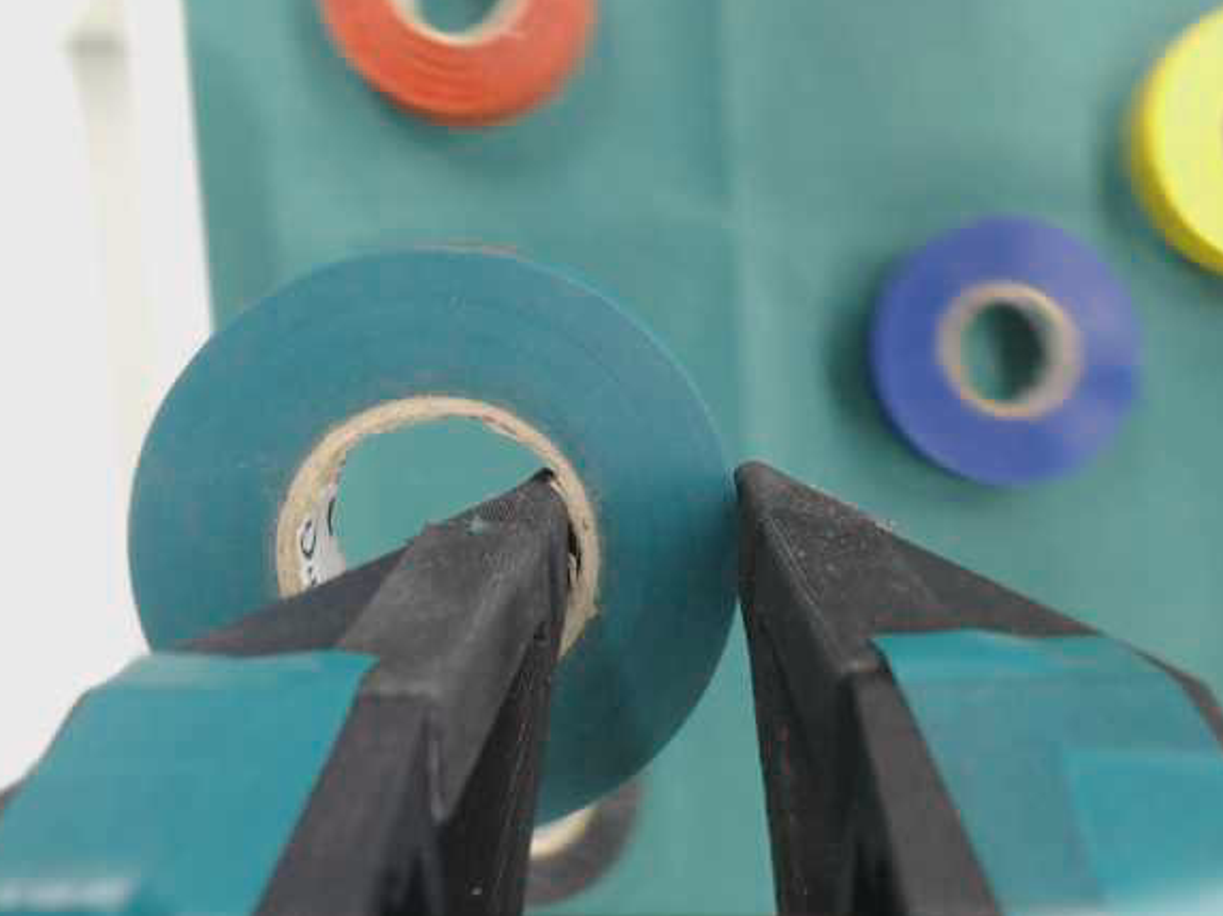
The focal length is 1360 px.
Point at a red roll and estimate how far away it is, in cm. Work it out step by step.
Position in the image: (485, 73)
Edge pixels: (336, 40), (585, 40)
Size in the image = 585 - 336 = 249 px
Actual size ≈ 7.0 cm
Depth = focal length · actual size / size in the image = 1360 · 7.0 / 249 = 38.2 cm
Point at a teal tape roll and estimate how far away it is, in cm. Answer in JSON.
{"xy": [385, 340], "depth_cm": 13.1}
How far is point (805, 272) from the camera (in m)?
0.404
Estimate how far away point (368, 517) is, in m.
0.158
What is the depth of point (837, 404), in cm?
40.3
